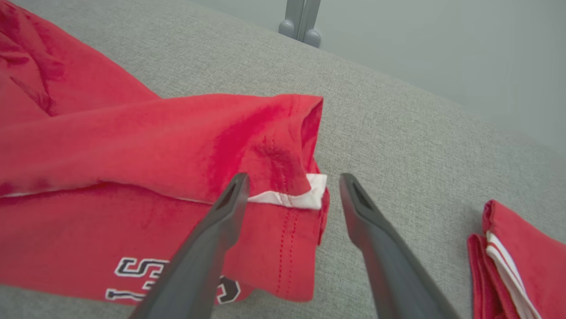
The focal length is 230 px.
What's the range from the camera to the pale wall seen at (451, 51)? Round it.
46 cm
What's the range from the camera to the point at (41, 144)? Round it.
11 cm
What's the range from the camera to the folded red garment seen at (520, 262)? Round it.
14 cm
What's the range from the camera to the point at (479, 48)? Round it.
43 cm
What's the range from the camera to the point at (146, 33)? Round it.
23 cm
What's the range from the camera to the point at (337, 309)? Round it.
14 cm
